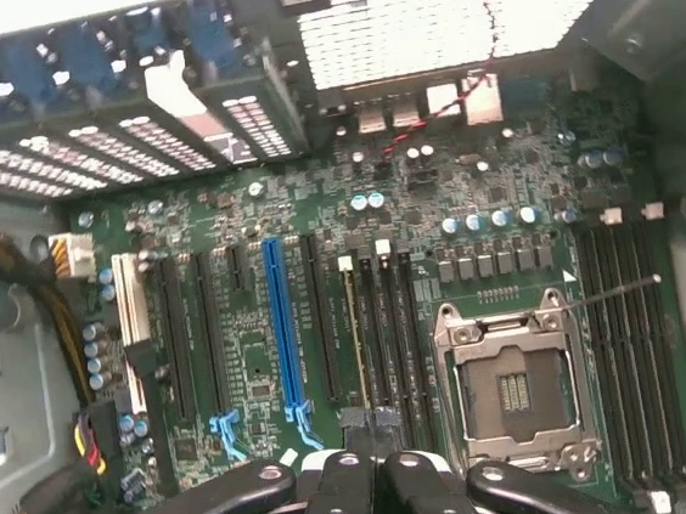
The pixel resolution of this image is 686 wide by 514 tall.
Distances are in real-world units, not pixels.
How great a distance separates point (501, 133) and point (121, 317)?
0.224m

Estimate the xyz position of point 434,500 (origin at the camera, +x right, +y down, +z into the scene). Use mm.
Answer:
(17, 46, 90)

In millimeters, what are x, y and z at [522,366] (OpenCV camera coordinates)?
(95, 58, 252)

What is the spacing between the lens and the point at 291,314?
261mm

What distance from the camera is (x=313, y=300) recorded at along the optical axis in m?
0.253

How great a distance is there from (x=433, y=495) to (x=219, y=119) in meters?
0.156

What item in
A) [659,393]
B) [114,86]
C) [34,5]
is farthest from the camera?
[659,393]

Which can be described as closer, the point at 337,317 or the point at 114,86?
the point at 114,86

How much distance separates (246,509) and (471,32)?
188 mm

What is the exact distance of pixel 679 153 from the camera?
0.234 metres

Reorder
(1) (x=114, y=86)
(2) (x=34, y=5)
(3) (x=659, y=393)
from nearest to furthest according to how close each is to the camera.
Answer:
(2) (x=34, y=5) < (1) (x=114, y=86) < (3) (x=659, y=393)

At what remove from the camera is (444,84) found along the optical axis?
0.234 metres

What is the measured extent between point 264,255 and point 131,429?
0.400 ft

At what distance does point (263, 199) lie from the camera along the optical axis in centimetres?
26.7

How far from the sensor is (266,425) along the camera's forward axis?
0.862 ft

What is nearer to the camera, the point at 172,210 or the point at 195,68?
the point at 195,68

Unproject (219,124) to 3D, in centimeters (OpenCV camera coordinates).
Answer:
(-5.1, -5.5, 19.7)

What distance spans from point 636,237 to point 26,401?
319mm

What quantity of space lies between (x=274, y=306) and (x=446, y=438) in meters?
0.116

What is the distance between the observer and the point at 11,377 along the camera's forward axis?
22.2cm

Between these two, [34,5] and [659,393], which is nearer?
[34,5]

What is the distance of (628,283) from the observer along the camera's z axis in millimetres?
249

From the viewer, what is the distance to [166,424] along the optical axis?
10.49 inches
